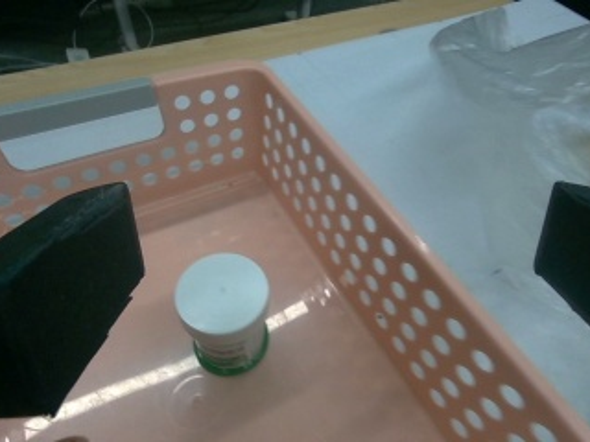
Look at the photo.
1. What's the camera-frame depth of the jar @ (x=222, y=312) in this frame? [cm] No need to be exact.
17cm
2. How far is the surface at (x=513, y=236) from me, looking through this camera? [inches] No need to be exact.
11in
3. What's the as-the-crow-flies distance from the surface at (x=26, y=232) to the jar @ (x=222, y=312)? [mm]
111mm
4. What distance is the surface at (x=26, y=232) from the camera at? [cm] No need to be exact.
7cm
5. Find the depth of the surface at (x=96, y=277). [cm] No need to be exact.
7cm
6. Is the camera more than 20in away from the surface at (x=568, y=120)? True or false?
false
